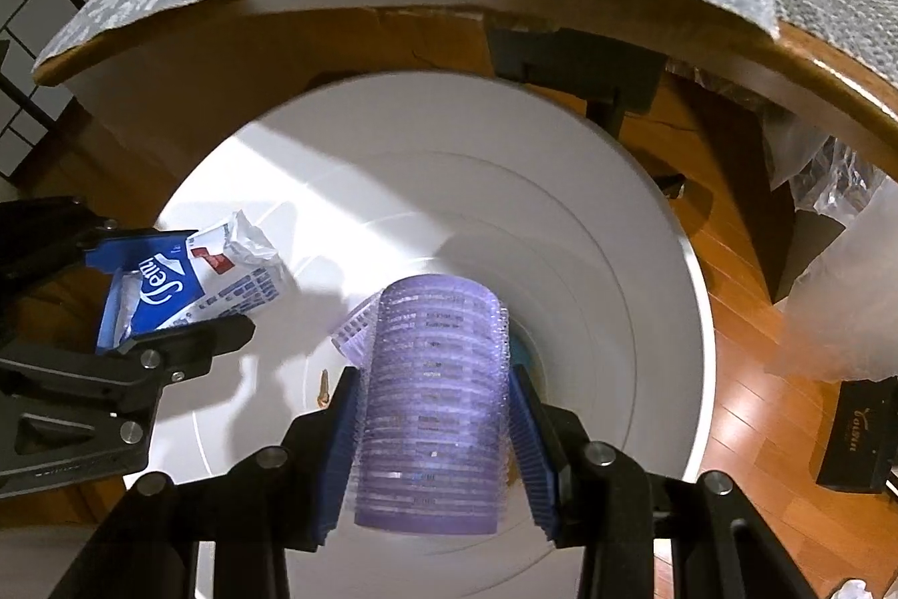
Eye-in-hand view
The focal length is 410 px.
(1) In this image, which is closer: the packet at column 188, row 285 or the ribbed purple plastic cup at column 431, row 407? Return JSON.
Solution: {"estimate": "ribbed purple plastic cup"}
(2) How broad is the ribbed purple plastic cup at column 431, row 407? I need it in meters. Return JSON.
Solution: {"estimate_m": 0.038}
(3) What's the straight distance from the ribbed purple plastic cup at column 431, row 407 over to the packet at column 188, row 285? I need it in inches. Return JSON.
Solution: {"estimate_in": 4.1}
